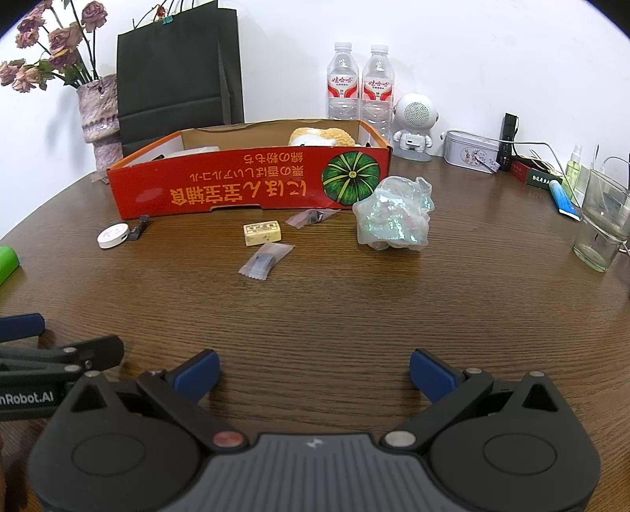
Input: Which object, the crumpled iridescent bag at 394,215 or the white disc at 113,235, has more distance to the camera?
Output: the white disc
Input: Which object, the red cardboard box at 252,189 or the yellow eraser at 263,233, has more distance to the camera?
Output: the red cardboard box
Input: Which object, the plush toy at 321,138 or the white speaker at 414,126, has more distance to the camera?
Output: the white speaker
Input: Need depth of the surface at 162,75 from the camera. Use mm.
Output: 404 millimeters
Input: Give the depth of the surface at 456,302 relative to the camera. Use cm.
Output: 20.0 centimeters
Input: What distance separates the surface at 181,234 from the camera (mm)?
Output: 284 millimeters
